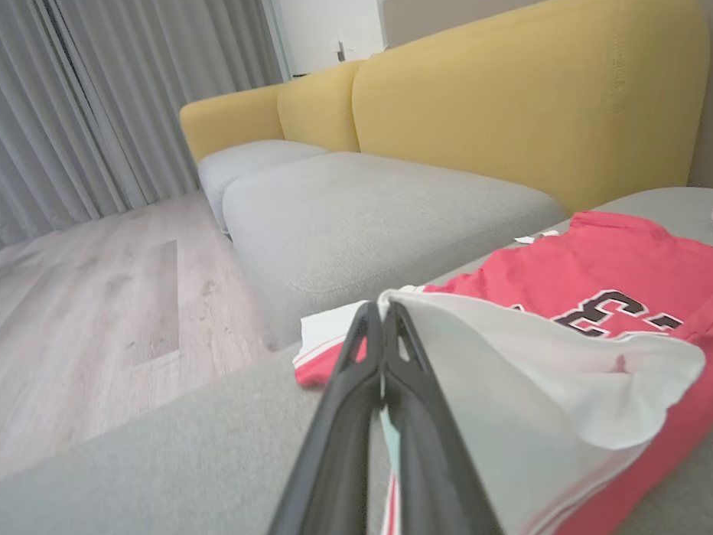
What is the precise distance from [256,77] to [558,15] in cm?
304.9

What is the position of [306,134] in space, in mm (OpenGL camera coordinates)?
(-270, 728, -2090)

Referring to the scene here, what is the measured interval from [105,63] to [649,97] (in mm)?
3430

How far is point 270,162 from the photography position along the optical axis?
1.591m

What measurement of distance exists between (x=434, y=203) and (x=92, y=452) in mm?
599

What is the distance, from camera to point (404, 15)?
4.933 ft

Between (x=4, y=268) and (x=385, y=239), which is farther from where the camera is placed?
(x=4, y=268)

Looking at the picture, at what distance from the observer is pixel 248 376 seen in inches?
13.76

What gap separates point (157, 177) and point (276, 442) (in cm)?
343.4

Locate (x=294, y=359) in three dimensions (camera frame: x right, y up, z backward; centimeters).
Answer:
(-5.4, -8.2, -33.3)

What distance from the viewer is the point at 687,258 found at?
32.9 centimetres

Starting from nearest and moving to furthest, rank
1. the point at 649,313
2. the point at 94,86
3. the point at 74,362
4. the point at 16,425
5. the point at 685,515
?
1. the point at 685,515
2. the point at 649,313
3. the point at 16,425
4. the point at 74,362
5. the point at 94,86

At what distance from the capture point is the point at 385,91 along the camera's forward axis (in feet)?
4.140

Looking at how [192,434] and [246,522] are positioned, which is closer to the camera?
[246,522]

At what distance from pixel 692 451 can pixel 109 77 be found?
12.028 feet

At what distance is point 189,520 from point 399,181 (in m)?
0.749

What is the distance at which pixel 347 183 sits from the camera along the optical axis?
3.015 ft

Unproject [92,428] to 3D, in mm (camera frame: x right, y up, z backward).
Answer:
(-615, -376, -872)

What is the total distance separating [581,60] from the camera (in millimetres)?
623

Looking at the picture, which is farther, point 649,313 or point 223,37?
point 223,37

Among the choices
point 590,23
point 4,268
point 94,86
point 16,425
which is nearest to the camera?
point 590,23

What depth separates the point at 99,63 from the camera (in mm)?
2803

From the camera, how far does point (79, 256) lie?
219.1cm
